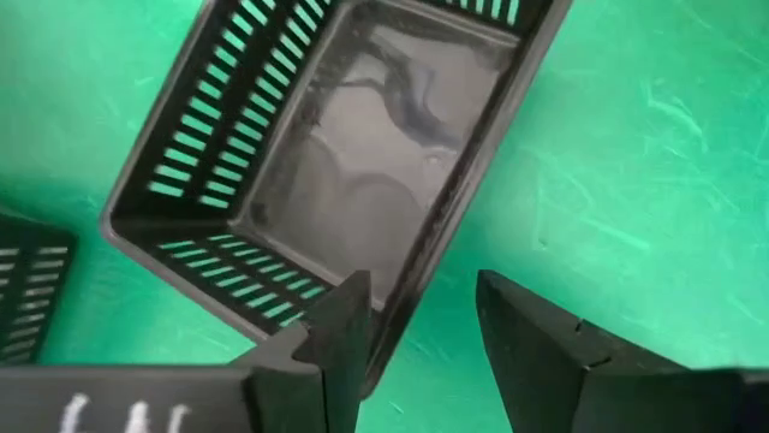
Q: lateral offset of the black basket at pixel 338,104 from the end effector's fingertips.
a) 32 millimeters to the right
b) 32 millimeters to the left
b) 32 millimeters to the left
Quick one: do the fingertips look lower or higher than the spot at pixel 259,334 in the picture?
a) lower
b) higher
b) higher
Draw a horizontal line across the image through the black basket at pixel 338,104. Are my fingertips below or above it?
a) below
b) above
a) below
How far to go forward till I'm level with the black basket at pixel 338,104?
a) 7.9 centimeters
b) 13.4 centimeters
a) 7.9 centimeters
